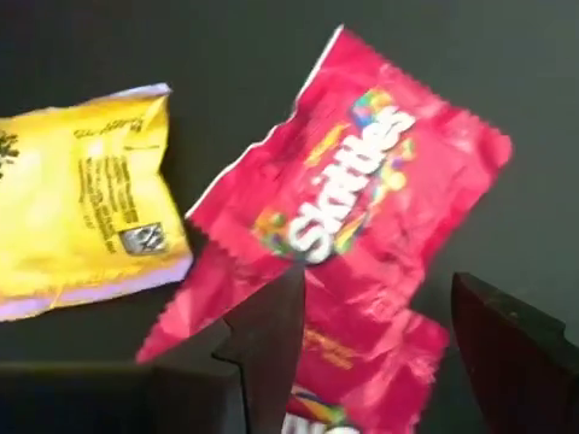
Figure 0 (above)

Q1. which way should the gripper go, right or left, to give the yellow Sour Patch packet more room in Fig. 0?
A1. right

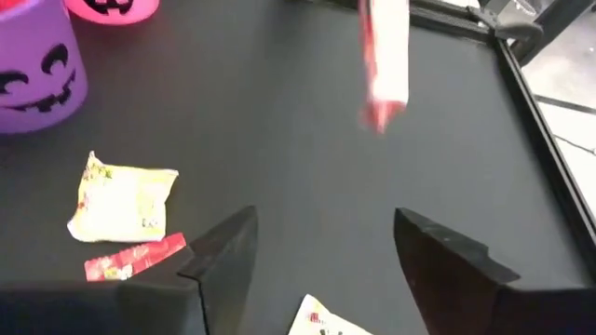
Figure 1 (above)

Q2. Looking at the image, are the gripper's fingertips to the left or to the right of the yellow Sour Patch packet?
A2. right

